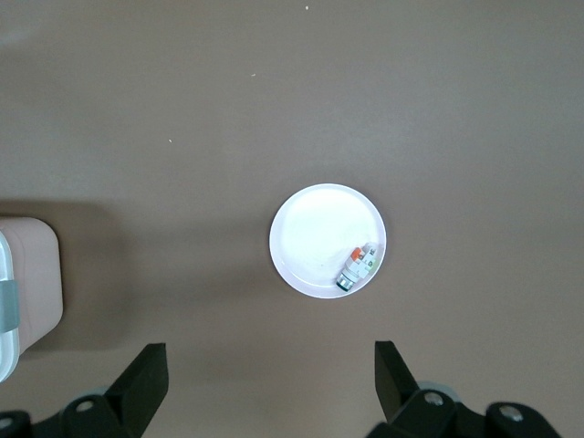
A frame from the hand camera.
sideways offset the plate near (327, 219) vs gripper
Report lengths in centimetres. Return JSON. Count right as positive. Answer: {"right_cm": 6.8}
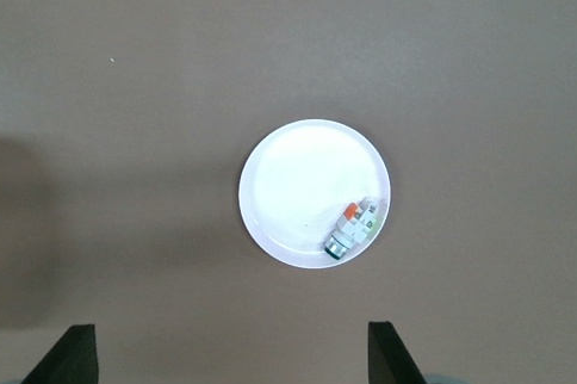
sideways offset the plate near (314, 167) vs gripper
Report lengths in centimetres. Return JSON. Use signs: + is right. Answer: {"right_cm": 7.9}
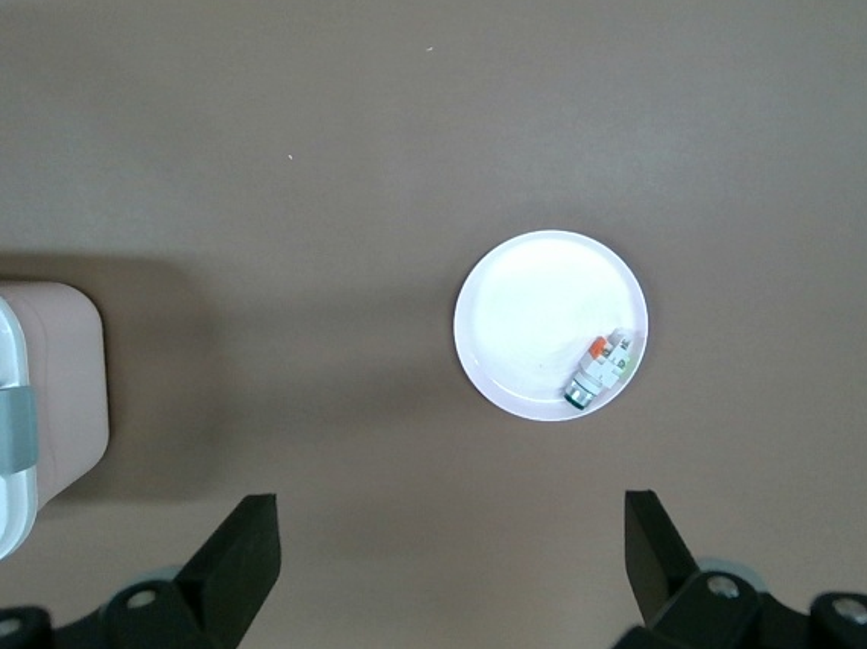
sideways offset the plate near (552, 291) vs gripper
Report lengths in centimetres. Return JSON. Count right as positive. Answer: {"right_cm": 7.5}
